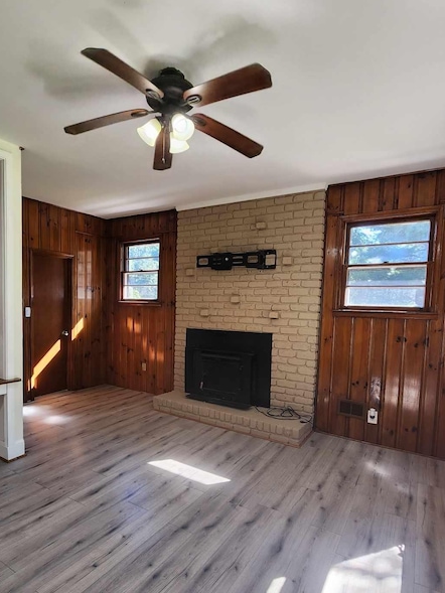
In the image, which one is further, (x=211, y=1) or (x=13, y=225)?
(x=13, y=225)

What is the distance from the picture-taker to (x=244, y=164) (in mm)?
3495

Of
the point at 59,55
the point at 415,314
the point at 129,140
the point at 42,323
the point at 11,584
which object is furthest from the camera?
the point at 42,323

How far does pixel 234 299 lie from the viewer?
455cm

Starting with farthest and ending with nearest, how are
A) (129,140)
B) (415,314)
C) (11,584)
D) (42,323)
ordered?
1. (42,323)
2. (415,314)
3. (129,140)
4. (11,584)

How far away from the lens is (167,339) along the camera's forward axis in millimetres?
5200

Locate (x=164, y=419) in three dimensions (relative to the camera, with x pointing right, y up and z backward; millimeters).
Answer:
(-708, -1489, -4230)

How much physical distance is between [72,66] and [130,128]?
0.68 meters

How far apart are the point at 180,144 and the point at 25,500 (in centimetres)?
260

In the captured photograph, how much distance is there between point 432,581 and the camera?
1.93 metres

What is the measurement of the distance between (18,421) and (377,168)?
13.0 ft

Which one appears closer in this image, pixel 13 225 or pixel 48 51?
pixel 48 51

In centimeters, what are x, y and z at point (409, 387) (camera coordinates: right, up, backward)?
(178, -90, -367)

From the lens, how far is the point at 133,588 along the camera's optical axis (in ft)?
5.51

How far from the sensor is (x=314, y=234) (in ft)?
13.5

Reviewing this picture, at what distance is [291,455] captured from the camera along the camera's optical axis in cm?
340

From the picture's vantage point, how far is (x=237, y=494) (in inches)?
104

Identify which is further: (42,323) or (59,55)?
(42,323)

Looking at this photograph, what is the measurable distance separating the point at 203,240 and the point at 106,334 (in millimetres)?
2372

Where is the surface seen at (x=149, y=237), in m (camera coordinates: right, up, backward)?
(-1.10, 0.85, -5.42)

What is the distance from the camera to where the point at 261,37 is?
1.85 meters

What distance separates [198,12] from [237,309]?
319 centimetres

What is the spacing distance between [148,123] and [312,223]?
2398mm
